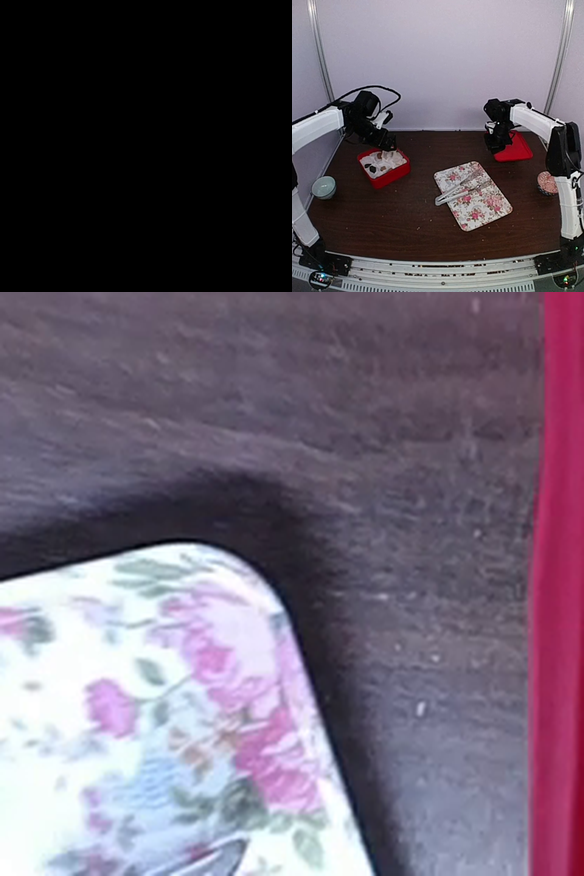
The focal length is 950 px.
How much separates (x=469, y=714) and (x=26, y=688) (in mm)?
113

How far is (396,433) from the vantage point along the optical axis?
21.0 cm

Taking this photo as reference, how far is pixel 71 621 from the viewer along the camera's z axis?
0.237 meters

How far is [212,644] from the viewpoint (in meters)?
0.228

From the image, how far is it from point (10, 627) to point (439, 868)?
124 mm

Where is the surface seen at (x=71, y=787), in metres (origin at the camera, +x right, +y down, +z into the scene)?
(-0.059, 0.054, 0.247)

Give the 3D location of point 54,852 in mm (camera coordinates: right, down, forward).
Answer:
(-67, 73, 253)

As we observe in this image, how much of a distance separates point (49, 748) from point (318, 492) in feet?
0.327

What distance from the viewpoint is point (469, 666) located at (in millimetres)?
217

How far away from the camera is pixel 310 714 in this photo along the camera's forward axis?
8.82 inches

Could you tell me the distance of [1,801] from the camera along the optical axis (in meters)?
0.253

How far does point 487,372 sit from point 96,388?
94 millimetres

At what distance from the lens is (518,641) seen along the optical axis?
213mm

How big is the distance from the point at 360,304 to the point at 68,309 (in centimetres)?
7.3

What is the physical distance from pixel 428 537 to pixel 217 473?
51 mm

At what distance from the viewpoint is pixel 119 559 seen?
0.708 feet

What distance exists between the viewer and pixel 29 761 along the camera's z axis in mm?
248

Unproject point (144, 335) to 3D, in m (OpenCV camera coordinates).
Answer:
(-0.036, -0.057, 0.220)
